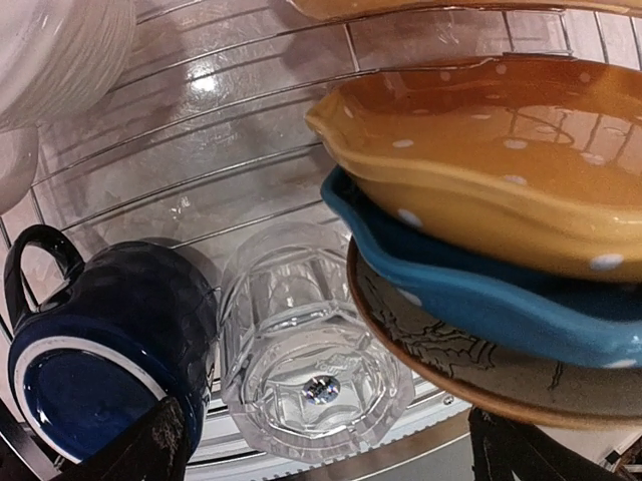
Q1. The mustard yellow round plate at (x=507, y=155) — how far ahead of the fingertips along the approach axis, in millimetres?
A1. 32 millimetres

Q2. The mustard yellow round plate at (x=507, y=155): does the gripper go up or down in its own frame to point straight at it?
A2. up

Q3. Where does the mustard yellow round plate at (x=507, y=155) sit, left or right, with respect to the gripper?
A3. right

